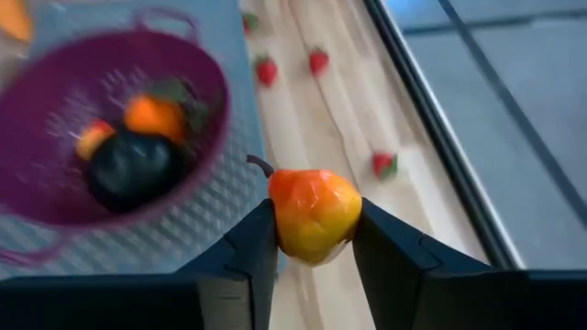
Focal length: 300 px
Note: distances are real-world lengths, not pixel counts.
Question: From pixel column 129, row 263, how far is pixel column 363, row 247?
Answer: Roughly 18.8 cm.

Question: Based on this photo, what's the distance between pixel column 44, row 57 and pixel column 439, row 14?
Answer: Roughly 225.7 cm.

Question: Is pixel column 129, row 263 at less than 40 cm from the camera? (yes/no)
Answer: Yes.

